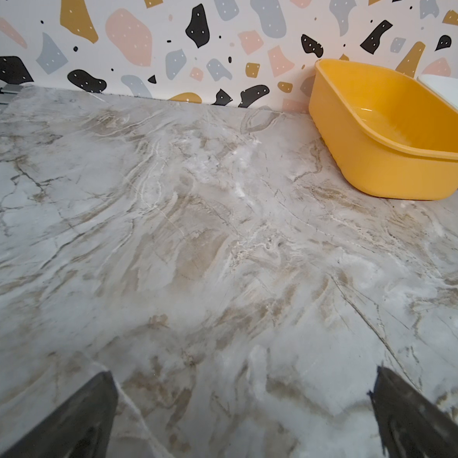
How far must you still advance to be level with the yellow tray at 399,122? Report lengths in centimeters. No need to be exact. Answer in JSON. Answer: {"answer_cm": 36}
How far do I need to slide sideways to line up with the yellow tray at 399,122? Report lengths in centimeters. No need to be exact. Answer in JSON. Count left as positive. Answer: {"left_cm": -24}
